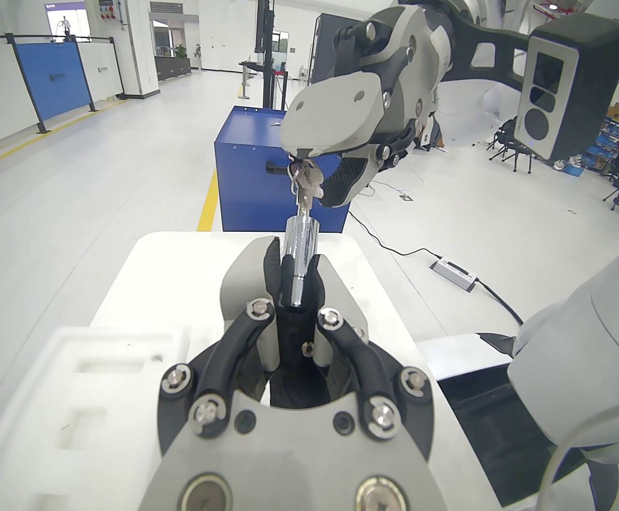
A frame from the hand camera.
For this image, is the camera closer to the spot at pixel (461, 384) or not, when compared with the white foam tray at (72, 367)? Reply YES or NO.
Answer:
NO.
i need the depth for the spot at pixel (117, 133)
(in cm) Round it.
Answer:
Approximately 296 centimeters.
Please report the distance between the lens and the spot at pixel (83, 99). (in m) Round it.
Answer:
Approximately 3.47 meters.
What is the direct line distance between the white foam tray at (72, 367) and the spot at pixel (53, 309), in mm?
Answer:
Approximately 1090 millimeters.
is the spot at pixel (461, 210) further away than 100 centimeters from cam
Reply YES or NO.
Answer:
YES.
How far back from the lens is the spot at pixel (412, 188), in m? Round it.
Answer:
Approximately 2.73 meters.
